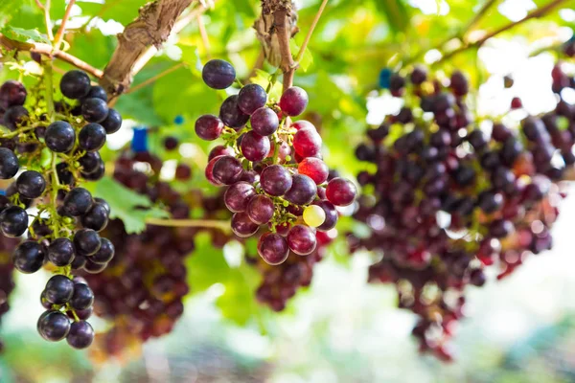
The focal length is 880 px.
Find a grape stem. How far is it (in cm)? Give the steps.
Pixel: (191, 223)
Opposite edges: (146, 221), (229, 225)
Size in the image = sqrt((229 - 146)**2 + (225 - 221)**2) = 83 px
Actual size ~ 6.0 cm
Depth = focal length * actual size / size in the image = 880 * 6.0 / 83 = 63.6 cm
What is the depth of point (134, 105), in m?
0.619
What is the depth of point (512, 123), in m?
0.638
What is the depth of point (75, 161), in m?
0.468
